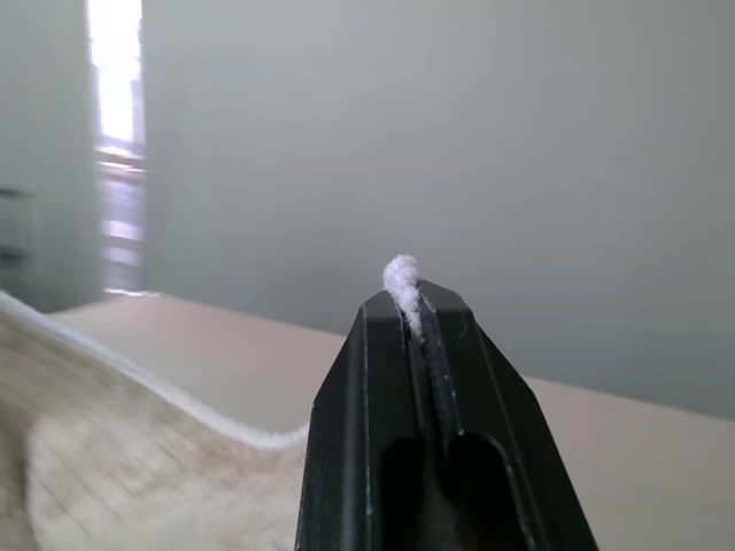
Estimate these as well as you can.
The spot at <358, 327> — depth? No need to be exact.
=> It's 8 centimeters away.
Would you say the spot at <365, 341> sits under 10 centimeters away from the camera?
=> Yep
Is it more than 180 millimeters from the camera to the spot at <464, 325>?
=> Nope
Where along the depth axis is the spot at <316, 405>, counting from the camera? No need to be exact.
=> 7 centimeters from the camera.
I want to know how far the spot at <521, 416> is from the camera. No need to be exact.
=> Around 6 centimeters.
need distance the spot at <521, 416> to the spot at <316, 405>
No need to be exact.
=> Around 3 centimeters, point to point.
